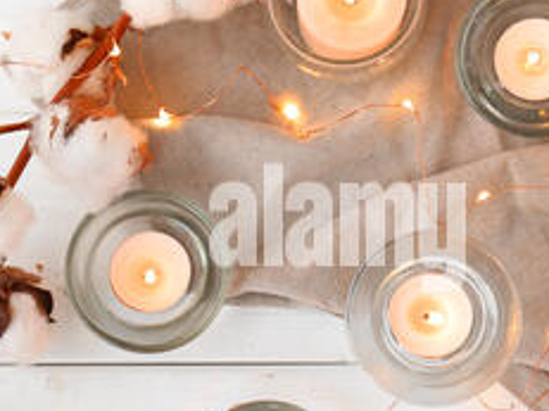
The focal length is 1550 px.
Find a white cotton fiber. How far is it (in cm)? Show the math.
Pixel: (91, 155)
Opposite edges: (32, 136), (141, 169)
Size in pixels = sqrt((141 - 32)^2 + (169 - 136)^2) = 114 px
Real size ≈ 5.1 cm
Distance from the camera = focal length * real size / size in pixels = 1550 * 5.1 / 114 = 69.3 cm
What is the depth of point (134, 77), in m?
0.737
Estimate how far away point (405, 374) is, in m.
0.719
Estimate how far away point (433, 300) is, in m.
0.713
